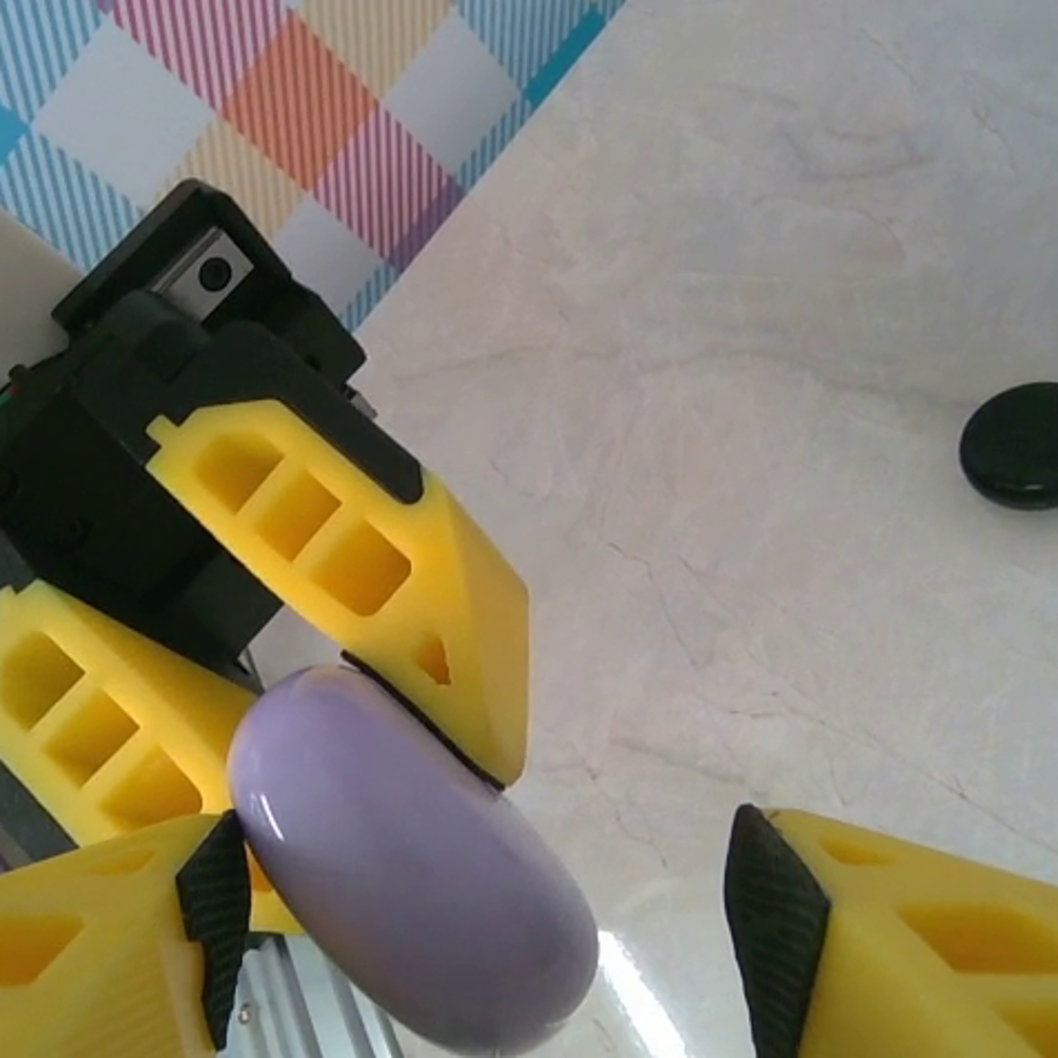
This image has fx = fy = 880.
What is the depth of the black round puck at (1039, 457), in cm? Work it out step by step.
Real size ≈ 4.8 cm
Opposite edges: (1039, 383), (1039, 510)
Apparent size = 510 - 383 = 127 px
Depth = focal length * real size / apparent size = 880 * 4.8 / 127 = 33.3 cm
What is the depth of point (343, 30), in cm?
62.8
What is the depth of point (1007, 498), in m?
0.312
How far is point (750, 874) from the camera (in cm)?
8.5
